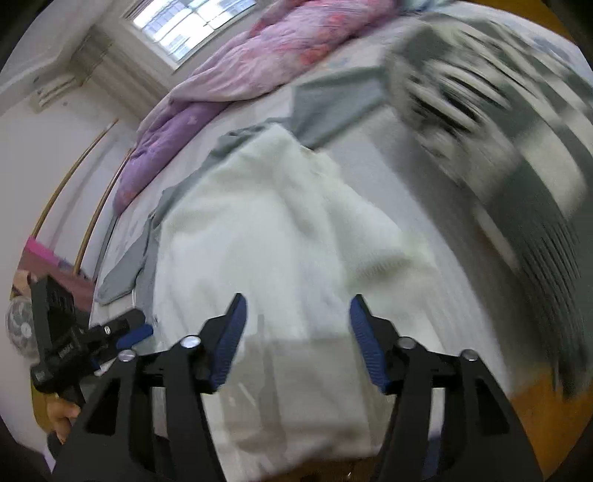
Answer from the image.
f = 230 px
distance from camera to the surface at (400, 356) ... 7.0 cm
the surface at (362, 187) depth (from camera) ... 24.1 cm
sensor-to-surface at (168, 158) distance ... 76.7 cm
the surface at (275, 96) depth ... 50.6 cm
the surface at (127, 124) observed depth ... 233.8 cm
